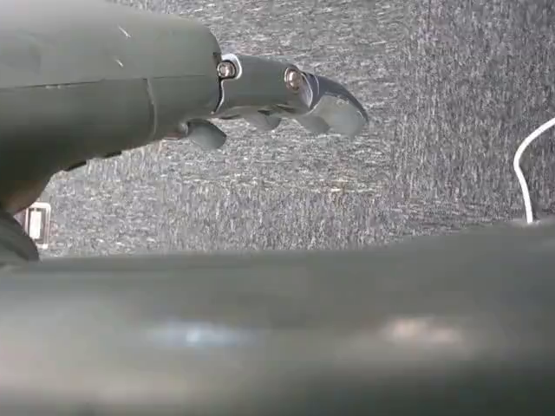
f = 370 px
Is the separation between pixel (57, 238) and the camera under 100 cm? Yes
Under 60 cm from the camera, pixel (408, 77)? Yes
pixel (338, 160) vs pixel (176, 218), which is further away pixel (176, 218)
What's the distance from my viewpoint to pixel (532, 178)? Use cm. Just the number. 28.0
